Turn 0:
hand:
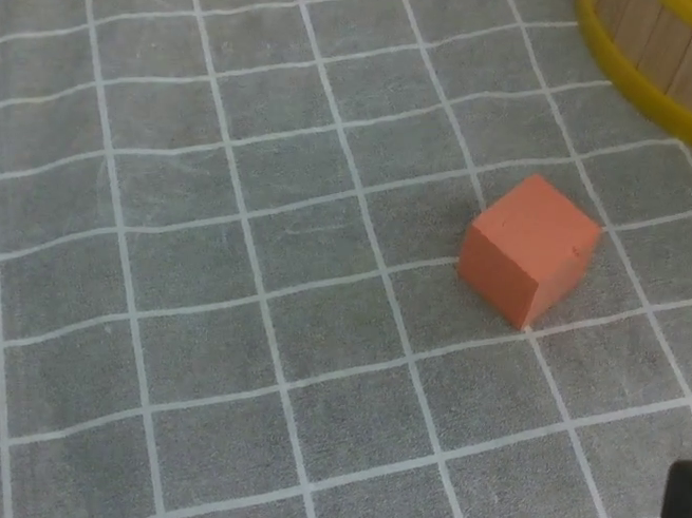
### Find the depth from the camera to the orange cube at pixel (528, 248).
33.6 centimetres

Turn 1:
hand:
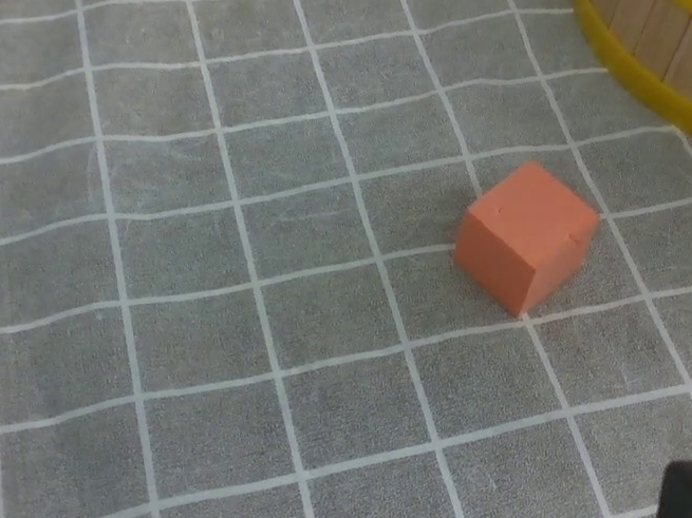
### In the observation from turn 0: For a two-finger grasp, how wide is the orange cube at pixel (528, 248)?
4.7 centimetres

